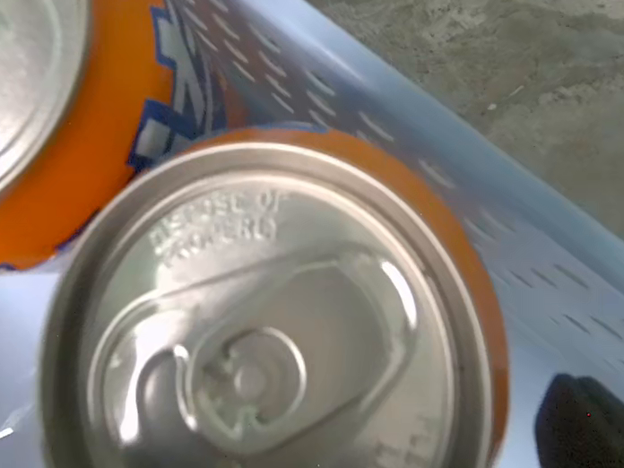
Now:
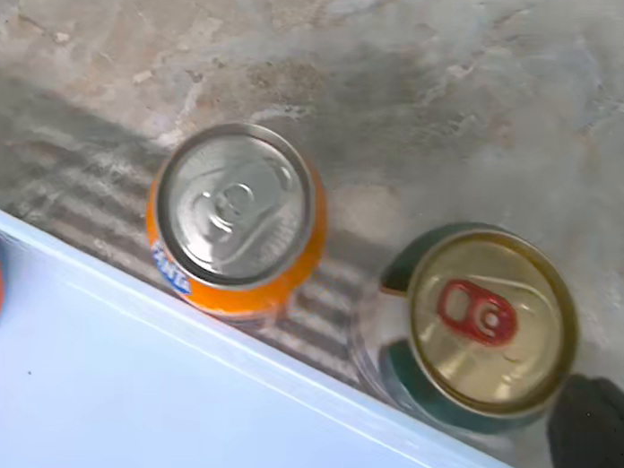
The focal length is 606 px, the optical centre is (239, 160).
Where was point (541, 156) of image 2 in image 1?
out of view
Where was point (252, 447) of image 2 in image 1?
out of view
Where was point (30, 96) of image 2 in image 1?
out of view
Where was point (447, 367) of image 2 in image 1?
out of view
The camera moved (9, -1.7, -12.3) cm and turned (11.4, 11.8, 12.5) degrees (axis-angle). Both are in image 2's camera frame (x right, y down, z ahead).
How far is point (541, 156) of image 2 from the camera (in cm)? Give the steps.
In image 1: out of view, so can't triangulate
Depth by eye ~ 33.0 cm
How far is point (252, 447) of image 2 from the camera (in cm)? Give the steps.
In image 1: out of view, so can't triangulate
Depth by eye ~ 27.3 cm
